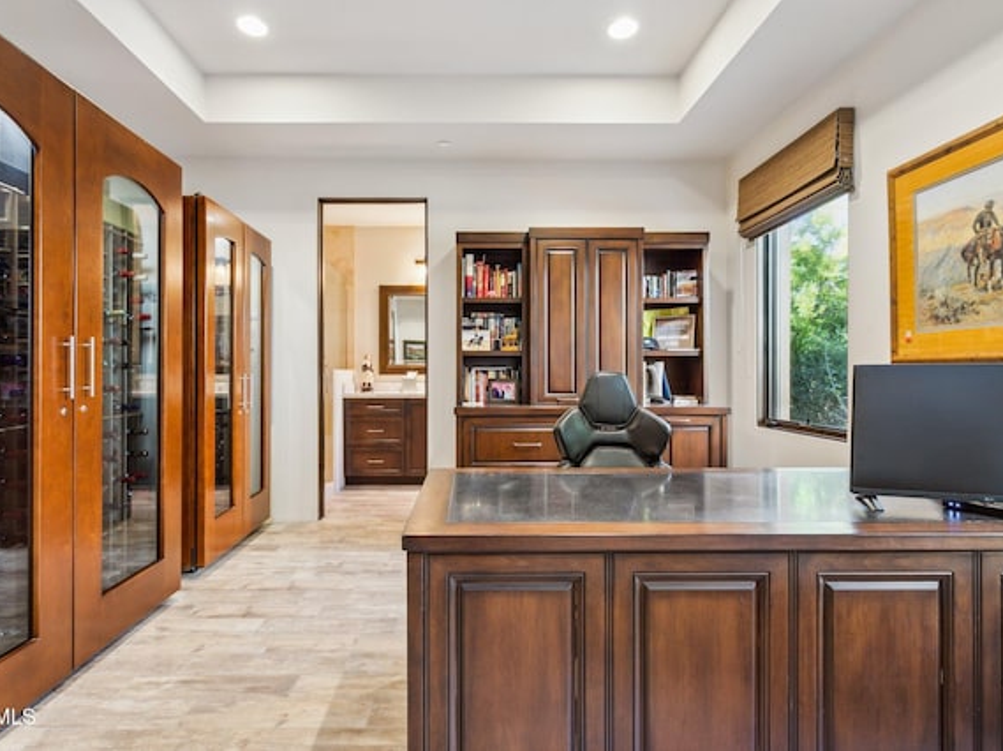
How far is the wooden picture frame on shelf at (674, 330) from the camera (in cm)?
474.2
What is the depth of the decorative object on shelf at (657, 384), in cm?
466.0
